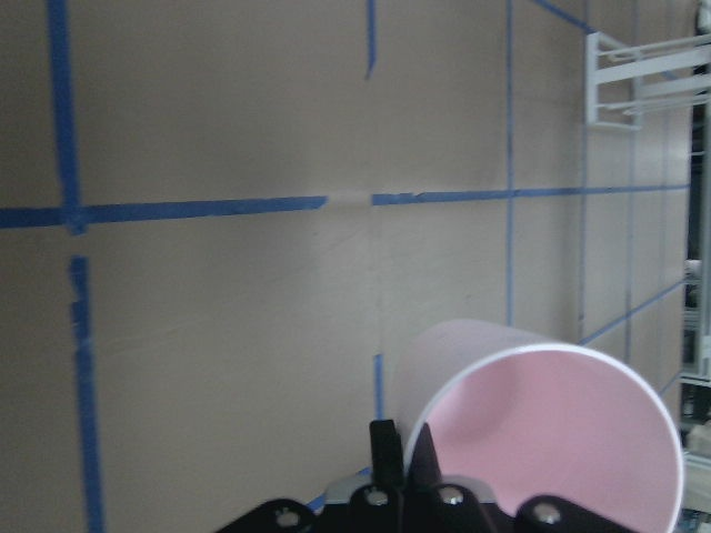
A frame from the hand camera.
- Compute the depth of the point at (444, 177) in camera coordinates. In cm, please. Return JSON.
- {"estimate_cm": 60.3}
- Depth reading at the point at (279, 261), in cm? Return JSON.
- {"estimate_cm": 43.9}
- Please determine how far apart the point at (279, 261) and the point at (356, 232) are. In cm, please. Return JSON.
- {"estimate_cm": 11.6}
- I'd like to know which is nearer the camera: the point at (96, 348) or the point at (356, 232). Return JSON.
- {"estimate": "point at (96, 348)"}
